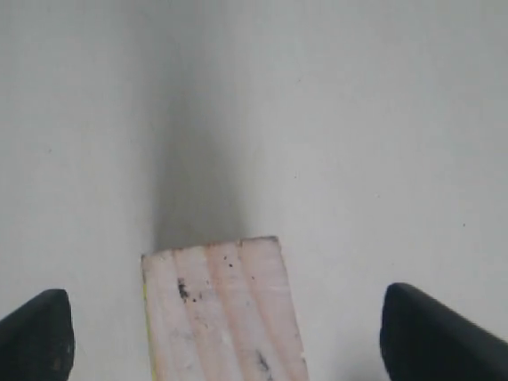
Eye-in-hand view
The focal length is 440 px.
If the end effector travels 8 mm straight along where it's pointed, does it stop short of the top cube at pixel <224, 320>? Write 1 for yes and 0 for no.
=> 1
